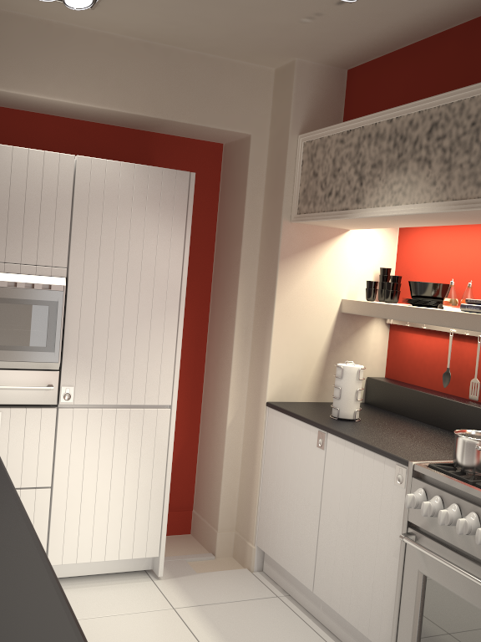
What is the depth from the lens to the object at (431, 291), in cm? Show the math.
Opposite edges: (409, 288), (448, 292)
Actual size across the line of sight: about 21.5 cm
Apparent size = sqrt((448 - 409)^2 + (292 - 288)^2) = 39 px
Focal length: about 740 px
Depth = focal length * actual size / apparent size = 740 * 21.5 / 39 = 407.9 cm
